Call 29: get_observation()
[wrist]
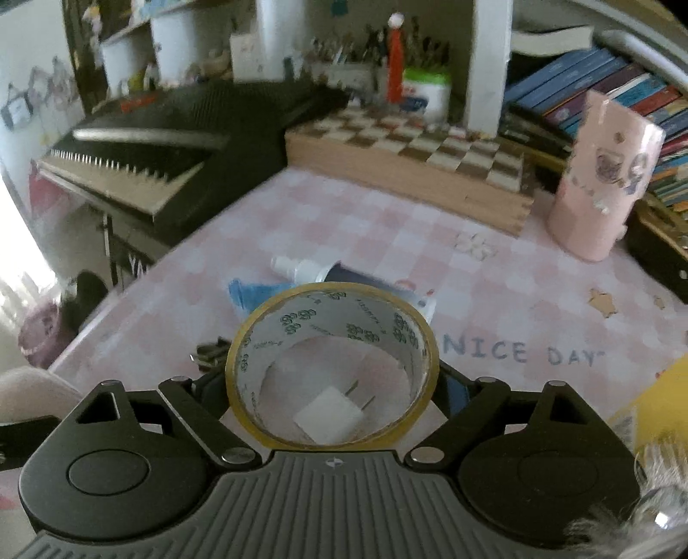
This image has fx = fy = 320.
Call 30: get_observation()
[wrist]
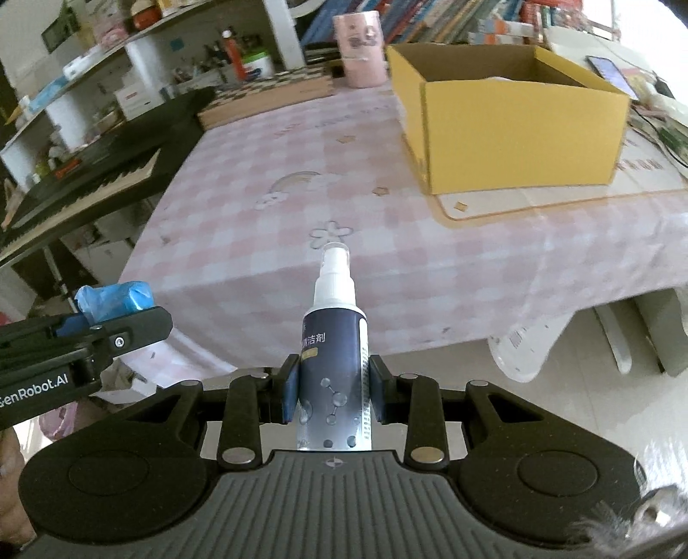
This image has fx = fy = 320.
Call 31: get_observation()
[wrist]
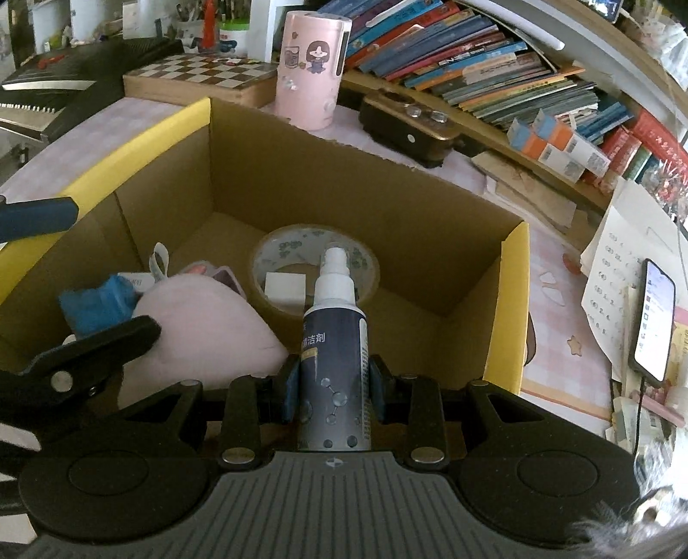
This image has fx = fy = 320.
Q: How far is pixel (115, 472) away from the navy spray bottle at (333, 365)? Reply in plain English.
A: The vector from pixel (115, 472) to the navy spray bottle at (333, 365) has a length of 8.9 cm.
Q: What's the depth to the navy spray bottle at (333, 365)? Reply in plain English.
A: The navy spray bottle at (333, 365) sits 12.1 cm from the camera.
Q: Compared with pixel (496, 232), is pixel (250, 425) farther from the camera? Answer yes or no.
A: no
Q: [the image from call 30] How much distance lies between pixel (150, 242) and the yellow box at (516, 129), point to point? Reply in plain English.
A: Pixel (150, 242) and the yellow box at (516, 129) are 42.8 cm apart.
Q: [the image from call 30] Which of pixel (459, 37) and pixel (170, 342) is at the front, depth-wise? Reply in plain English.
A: Comparing pixel (459, 37) with pixel (170, 342), the nearer to the camera is pixel (170, 342).
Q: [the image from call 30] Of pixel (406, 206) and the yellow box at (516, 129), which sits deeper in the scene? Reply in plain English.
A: Of the pair pixel (406, 206) and the yellow box at (516, 129), the one farther out is pixel (406, 206).
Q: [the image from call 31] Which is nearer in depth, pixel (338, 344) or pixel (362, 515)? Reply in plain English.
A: From the camera's viewpoint, the closer of pixel (338, 344) and pixel (362, 515) is pixel (362, 515).
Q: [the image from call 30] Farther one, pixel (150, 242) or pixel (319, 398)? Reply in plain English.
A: Ranking pixel (150, 242) and pixel (319, 398) by depth, the farther comes out as pixel (150, 242).
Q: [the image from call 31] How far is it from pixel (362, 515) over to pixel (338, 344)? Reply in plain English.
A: The distance of pixel (362, 515) from pixel (338, 344) is about 8.6 cm.
